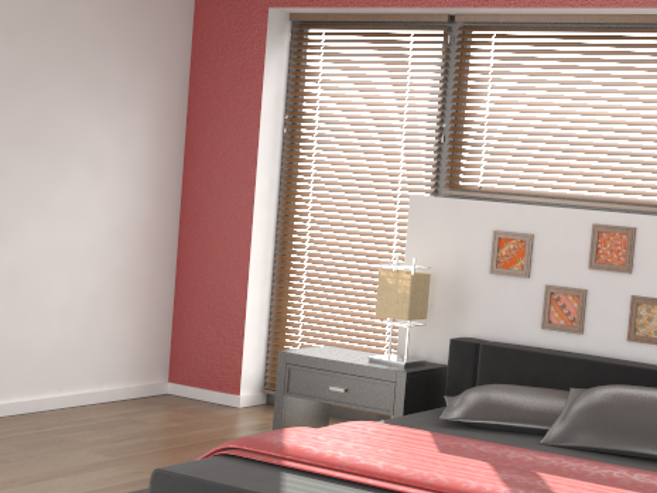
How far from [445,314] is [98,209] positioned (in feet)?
6.09

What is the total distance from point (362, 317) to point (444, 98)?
1193mm

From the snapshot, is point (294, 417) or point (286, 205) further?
point (286, 205)

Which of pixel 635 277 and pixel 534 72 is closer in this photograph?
pixel 635 277

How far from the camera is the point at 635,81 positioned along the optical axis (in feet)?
18.7

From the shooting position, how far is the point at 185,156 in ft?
22.7

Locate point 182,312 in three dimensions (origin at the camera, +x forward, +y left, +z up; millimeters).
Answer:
(6911, 788, -364)

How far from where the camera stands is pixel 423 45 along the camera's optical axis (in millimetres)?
6347

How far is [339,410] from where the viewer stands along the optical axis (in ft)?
21.6

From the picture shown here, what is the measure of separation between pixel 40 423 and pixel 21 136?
133cm

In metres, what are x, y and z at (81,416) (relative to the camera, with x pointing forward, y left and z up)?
(6.15, 1.19, -0.82)

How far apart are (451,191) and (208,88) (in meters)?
1.52

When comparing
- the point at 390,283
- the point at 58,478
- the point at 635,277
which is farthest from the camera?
the point at 390,283

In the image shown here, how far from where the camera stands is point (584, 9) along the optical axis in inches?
222

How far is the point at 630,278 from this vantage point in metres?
5.36

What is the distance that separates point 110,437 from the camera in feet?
18.7

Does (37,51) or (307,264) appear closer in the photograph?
(37,51)

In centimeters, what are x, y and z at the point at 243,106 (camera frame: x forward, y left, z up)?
(668, 44, 73)

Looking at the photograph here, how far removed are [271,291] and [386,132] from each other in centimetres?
109

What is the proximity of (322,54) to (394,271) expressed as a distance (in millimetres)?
1395

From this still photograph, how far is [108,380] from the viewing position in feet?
21.6

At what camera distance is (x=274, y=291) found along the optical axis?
267 inches

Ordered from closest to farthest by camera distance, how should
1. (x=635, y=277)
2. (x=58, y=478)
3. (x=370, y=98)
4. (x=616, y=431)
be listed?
1. (x=616, y=431)
2. (x=58, y=478)
3. (x=635, y=277)
4. (x=370, y=98)
